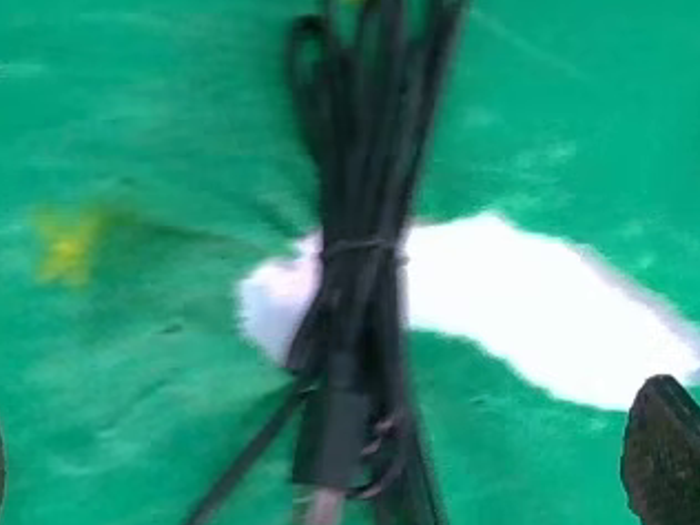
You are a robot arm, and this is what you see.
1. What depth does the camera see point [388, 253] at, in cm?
19.5 cm, roughly.
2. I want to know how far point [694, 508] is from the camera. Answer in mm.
Somewhere near 128 mm.
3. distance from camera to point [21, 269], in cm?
18.4 cm or so.
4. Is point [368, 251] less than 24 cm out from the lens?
yes
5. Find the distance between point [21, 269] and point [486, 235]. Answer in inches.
About 3.8 in.
